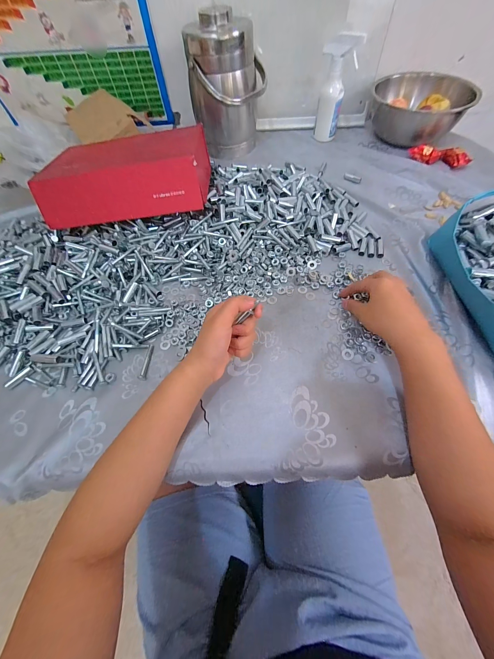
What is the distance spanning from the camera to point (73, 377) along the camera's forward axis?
35.7 centimetres

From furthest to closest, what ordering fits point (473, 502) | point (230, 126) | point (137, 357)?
1. point (230, 126)
2. point (137, 357)
3. point (473, 502)

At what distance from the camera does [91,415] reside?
0.33 meters

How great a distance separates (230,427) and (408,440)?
8.47 inches

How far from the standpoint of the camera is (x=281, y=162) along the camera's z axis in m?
0.61

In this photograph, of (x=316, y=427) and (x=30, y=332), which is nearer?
(x=316, y=427)

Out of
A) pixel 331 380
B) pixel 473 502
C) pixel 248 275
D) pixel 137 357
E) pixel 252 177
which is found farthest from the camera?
pixel 252 177

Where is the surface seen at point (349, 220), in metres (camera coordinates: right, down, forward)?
(0.203, -0.216, 0.483)

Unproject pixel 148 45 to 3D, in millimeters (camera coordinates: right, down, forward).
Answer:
(-238, -683, 588)

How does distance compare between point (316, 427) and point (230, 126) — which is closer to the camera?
point (316, 427)

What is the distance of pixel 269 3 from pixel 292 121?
0.23 m

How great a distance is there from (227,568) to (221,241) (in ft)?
1.77

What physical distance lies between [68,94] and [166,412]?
914 millimetres

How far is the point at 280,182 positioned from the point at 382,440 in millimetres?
533

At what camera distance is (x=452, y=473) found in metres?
0.24

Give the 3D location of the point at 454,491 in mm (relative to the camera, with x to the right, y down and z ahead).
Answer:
(201, 157, 237)

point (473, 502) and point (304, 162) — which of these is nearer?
point (473, 502)

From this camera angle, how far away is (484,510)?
8.63 inches

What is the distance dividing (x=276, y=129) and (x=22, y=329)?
81.0 cm

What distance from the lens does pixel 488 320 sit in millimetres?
317

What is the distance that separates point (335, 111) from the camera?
618mm

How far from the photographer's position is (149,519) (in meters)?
0.42

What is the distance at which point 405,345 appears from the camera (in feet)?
0.92
